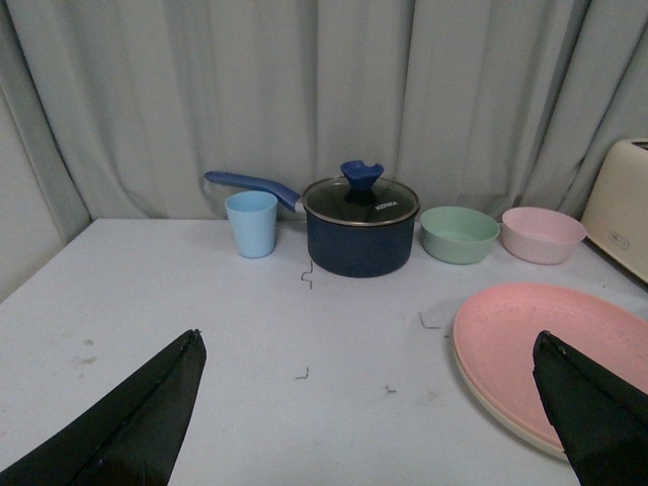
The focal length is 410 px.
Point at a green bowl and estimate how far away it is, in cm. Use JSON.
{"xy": [462, 245], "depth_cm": 58.2}
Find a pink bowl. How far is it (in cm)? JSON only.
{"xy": [552, 232], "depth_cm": 64.9}
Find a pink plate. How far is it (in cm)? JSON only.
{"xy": [500, 321], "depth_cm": 48.0}
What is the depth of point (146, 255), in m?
0.625
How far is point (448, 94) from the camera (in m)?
0.569
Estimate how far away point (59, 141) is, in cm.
62.2
